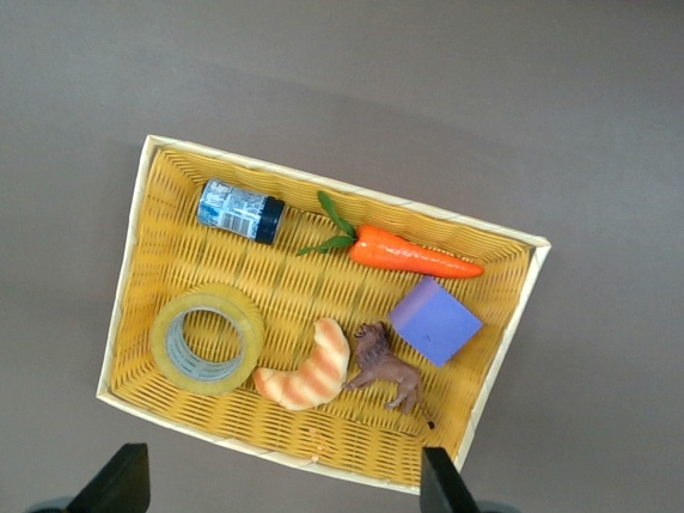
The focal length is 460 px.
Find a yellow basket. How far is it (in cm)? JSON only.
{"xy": [349, 439], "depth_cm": 51.5}
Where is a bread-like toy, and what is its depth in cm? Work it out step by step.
Pixel: (307, 388)
Edge pixels: (274, 401), (347, 341)
Apparent size = sqrt((347 - 274)^2 + (401 - 341)^2) = 94 px
True size: about 10.5 cm
Distance = focal length * true size / apparent size = 460 * 10.5 / 94 = 51.4 cm
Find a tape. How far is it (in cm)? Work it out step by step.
Pixel: (199, 376)
Edge pixels: (158, 366), (261, 315)
Apparent size = sqrt((261 - 158)^2 + (366 - 315)^2) = 115 px
True size: about 11.8 cm
Distance = focal length * true size / apparent size = 460 * 11.8 / 115 = 47.2 cm
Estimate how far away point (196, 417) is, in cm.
49.3
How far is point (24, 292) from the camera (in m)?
0.525
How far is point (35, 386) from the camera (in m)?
0.547
